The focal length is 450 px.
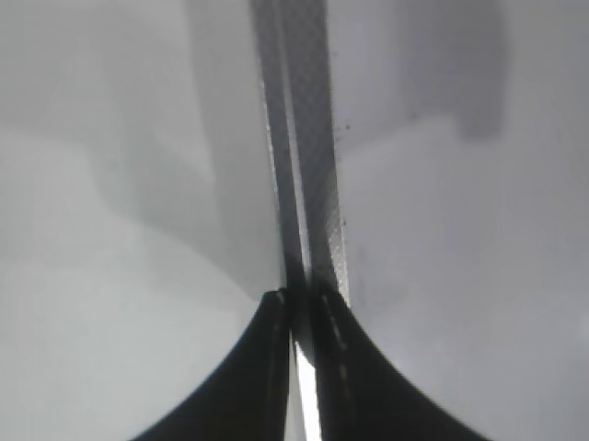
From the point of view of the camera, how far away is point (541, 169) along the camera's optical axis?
120 mm

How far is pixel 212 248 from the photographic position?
121 millimetres

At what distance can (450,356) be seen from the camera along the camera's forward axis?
134 millimetres

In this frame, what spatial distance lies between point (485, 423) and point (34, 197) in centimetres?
14.4

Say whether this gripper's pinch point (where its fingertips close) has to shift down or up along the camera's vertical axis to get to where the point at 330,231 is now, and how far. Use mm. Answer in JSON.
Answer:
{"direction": "up", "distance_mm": 28}

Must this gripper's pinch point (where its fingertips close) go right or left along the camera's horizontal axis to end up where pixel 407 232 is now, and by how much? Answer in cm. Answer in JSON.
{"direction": "right", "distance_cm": 2.8}

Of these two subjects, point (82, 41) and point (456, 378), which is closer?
point (82, 41)

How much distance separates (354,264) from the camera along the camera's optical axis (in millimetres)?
123

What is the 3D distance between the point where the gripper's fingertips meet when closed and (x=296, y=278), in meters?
0.02

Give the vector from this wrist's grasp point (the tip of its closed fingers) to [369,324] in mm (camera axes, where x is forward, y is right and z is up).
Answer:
(9, 19, 1)

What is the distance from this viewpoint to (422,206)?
12.1cm

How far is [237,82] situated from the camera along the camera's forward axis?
0.366 feet

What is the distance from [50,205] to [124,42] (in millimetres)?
45

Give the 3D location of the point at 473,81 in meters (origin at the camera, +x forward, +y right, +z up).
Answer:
(0.111, 0.044, 0.030)

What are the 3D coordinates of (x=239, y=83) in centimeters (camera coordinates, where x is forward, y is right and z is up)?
(11.2, -1.4, 3.0)

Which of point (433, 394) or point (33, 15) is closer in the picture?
point (33, 15)

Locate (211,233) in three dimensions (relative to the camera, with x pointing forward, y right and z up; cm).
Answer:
(12.0, -2.2, -0.8)

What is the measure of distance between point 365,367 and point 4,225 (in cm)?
9.6

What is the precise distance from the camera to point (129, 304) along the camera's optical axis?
0.406 feet

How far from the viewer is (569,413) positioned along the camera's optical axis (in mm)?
142

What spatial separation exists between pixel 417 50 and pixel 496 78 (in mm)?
21

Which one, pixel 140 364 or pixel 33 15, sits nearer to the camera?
pixel 33 15

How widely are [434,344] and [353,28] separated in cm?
9.0

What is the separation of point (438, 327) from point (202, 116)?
8.8 centimetres

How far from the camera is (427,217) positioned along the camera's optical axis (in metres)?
0.12
